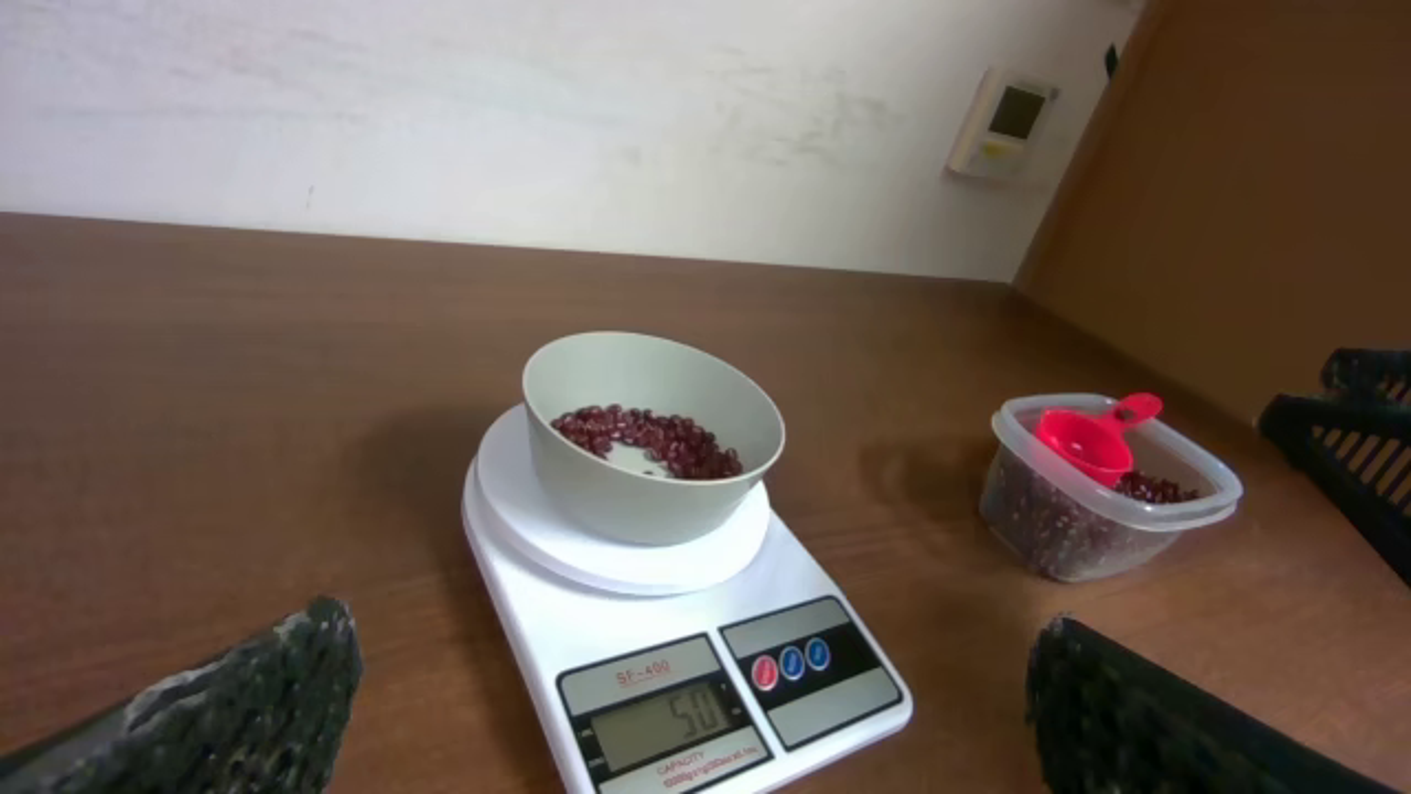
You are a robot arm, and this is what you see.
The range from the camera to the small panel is 866 millimetres.
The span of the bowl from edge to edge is 114 millimetres.
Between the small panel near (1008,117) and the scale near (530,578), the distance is 834 millimetres.
